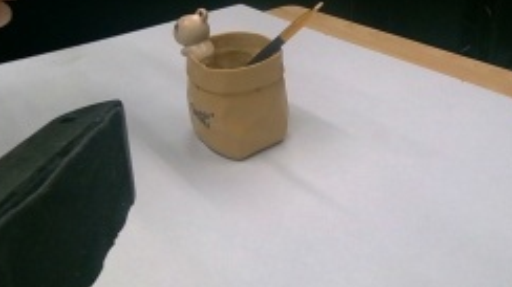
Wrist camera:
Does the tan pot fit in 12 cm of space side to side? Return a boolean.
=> True
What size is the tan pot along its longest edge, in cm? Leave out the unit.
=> 10.5
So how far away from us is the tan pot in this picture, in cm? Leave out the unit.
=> 32.3
